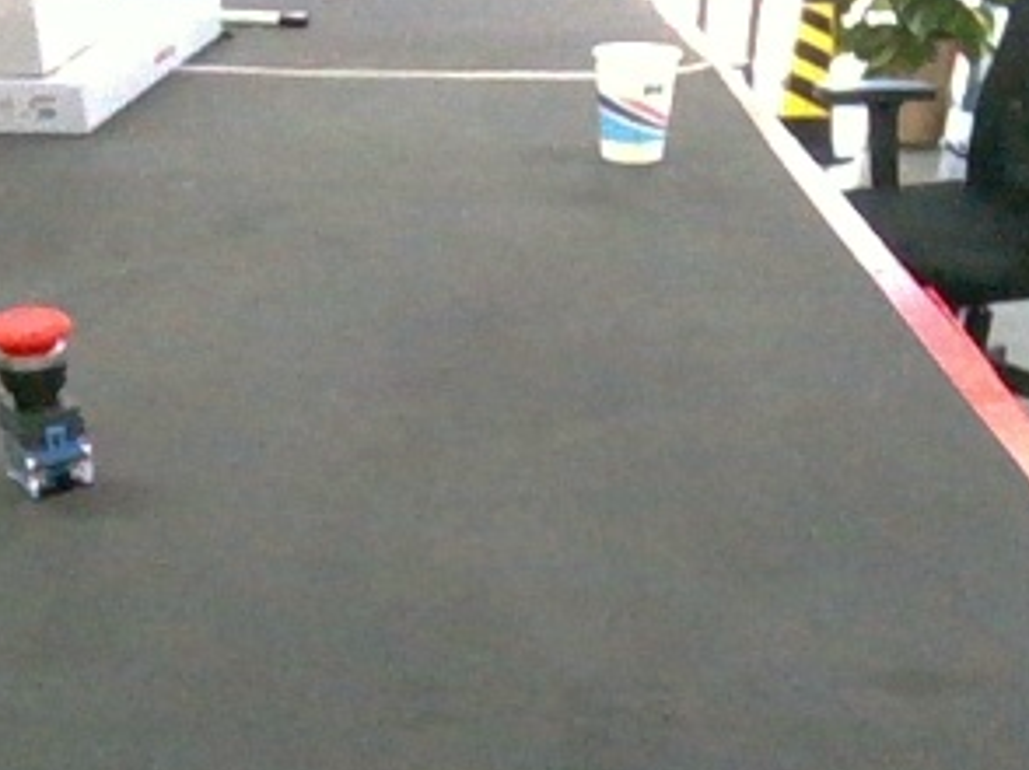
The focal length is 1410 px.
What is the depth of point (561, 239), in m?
1.01
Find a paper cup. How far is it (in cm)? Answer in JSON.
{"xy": [635, 99], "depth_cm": 115.7}
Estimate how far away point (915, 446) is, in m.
0.72
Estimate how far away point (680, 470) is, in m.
0.69
